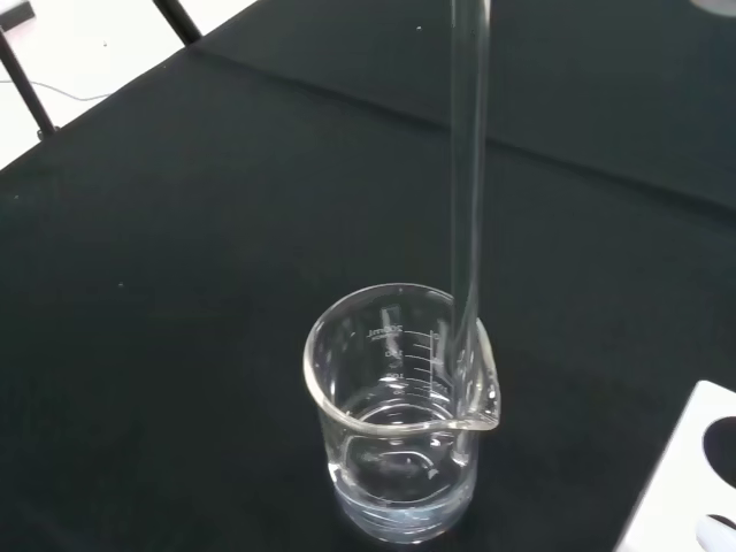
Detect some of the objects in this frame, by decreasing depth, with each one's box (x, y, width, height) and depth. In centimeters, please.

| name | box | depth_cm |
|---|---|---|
| clear glass beaker | [304, 284, 196, 259] | 31.5 |
| white rack with holes | [616, 381, 120, 171] | 22.5 |

